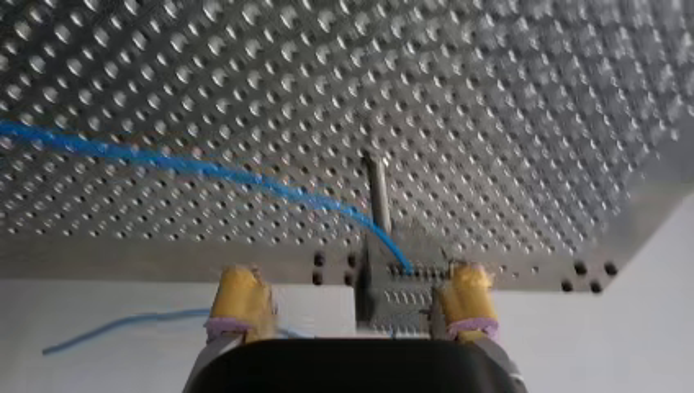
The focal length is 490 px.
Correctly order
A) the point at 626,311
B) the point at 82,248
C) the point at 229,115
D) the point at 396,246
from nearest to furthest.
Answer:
the point at 396,246, the point at 229,115, the point at 82,248, the point at 626,311

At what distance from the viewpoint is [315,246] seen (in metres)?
0.42

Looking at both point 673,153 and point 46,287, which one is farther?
point 46,287

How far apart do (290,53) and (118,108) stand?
0.11m

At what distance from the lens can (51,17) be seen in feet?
0.85

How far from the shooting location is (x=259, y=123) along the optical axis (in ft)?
1.05

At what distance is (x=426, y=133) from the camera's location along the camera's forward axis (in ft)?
1.09

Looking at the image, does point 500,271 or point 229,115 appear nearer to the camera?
point 229,115

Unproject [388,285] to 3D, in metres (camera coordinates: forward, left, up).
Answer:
(0.226, -0.018, -0.035)

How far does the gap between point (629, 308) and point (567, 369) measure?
0.11 metres

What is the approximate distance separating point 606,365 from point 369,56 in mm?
538

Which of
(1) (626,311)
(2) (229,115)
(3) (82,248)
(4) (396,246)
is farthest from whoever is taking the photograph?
(1) (626,311)

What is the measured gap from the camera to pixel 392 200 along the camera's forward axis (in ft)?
1.25

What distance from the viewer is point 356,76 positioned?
296mm

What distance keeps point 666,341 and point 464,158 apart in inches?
17.87

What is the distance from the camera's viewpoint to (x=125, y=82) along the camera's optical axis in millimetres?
291

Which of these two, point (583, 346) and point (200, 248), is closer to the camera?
point (200, 248)

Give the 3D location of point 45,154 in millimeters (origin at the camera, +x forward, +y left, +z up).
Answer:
(330, 202, 37)

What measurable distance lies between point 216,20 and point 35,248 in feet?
0.87

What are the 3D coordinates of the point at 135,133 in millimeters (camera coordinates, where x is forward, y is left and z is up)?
(320, 138, 50)

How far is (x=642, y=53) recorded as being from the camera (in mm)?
294

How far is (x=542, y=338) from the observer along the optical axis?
1.962 feet

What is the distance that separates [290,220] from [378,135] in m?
0.11
